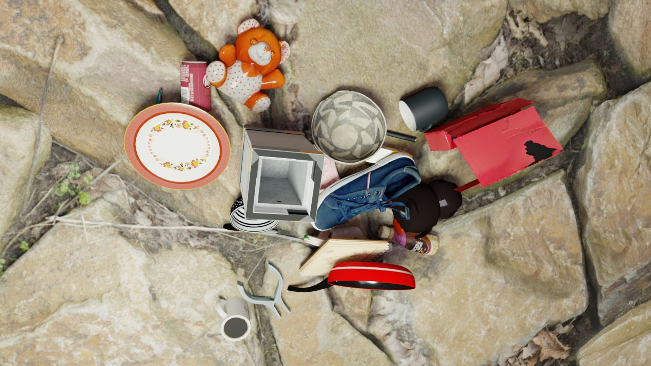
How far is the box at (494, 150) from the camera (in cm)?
108.5
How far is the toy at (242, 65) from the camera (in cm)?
102.6
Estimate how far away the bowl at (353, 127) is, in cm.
111.6
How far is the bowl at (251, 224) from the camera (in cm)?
113.1
